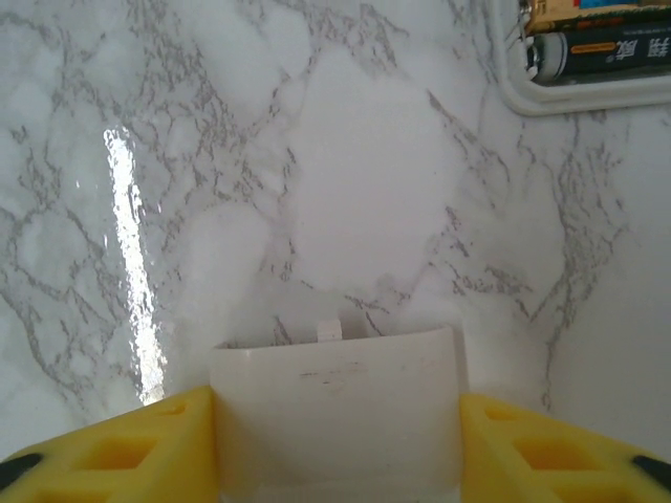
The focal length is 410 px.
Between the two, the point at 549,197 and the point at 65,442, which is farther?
the point at 549,197

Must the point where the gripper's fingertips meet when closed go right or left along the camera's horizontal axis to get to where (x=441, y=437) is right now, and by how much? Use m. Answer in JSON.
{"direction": "right", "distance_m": 0.021}

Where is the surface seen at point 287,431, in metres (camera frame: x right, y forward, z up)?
(-0.010, 0.084, -0.036)

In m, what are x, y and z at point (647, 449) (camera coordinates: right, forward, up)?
(0.073, 0.095, -0.045)

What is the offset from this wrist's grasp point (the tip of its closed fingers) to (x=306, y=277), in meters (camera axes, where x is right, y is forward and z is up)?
(-0.007, 0.004, 0.031)

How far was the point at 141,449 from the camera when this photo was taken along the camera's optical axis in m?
0.07

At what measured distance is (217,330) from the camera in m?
0.10

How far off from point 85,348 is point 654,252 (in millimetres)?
137

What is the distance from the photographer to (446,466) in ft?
0.28

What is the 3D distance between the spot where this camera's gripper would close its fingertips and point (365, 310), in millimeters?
24

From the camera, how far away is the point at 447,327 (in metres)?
0.09

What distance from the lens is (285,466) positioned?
0.277 ft

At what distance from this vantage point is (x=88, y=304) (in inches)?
3.80

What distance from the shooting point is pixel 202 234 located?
98 millimetres

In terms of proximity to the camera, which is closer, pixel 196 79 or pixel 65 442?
pixel 65 442

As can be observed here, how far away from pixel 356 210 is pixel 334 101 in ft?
0.09

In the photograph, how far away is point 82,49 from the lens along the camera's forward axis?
0.10 metres

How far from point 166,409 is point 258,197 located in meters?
0.05

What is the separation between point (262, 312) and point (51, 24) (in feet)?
0.29

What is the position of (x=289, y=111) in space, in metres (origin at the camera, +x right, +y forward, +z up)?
(-0.011, 0.099, 0.035)

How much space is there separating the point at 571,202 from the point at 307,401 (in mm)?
77

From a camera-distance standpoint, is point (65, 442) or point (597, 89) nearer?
point (65, 442)

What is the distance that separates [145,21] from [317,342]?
3.47 inches

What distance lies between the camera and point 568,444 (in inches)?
2.69
